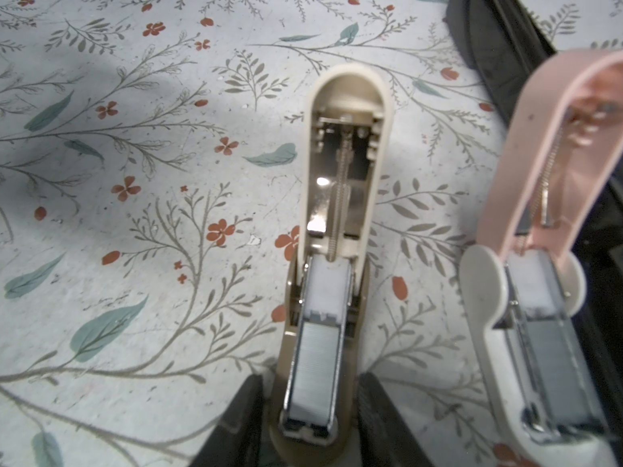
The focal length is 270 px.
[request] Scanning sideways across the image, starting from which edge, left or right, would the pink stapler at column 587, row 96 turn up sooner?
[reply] right
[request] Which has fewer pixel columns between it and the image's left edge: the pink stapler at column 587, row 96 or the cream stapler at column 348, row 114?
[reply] the cream stapler
